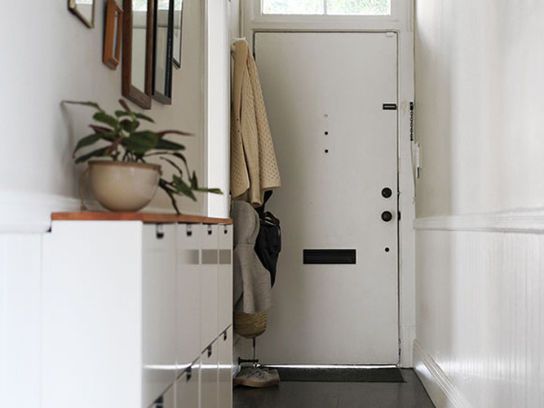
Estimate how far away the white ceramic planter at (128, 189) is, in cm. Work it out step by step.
Opposite edges: (88, 177), (160, 177)
Real span ≈ 15.4 cm
Apparent span = 160 - 88 = 72 px
Focal length ≈ 900 px
Distance = focal length · real span / apparent span = 900 · 15.4 / 72 = 192.5 cm
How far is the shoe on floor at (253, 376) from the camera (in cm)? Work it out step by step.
Opposite edges: (233, 378), (279, 378)
Real span ≈ 24.6 cm
Apparent span = 279 - 233 = 46 px
Distance = focal length · real span / apparent span = 900 · 24.6 / 46 = 481.3 cm
